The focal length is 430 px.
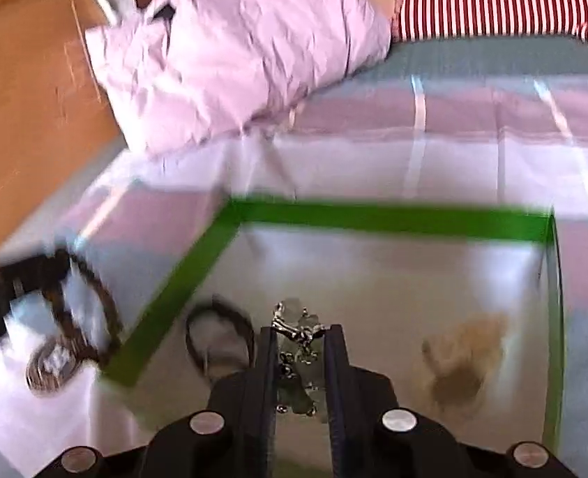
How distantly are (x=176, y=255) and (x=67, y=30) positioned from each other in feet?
1.656

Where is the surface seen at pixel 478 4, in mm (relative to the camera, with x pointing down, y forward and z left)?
(-526, 798, -412)

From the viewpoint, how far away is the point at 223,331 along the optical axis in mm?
362

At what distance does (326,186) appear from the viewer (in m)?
0.508

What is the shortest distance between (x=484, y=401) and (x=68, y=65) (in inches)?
30.76

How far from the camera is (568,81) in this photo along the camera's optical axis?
0.563 meters

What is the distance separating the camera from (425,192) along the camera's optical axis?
45.1cm

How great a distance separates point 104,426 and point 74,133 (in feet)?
1.832

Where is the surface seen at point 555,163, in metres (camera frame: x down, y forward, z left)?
(-0.087, 0.430, -0.305)

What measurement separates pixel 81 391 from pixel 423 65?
2.526 ft

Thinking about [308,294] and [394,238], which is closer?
[394,238]

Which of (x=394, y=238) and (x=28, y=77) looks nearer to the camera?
(x=394, y=238)

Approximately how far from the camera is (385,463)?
70 millimetres

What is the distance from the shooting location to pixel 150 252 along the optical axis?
0.491m

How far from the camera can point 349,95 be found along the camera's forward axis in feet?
2.331

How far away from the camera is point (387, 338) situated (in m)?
0.320
